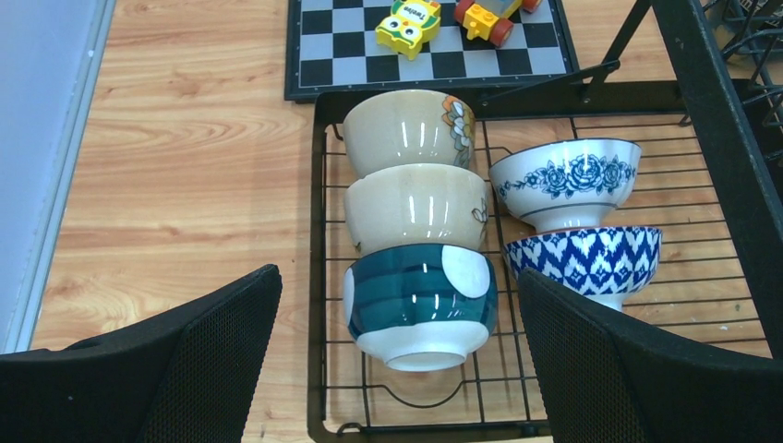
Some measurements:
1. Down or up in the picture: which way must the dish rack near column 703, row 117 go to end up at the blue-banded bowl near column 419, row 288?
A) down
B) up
A)
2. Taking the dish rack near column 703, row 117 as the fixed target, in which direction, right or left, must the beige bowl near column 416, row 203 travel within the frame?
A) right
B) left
A)
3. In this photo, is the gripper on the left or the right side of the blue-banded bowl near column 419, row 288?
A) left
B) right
A)
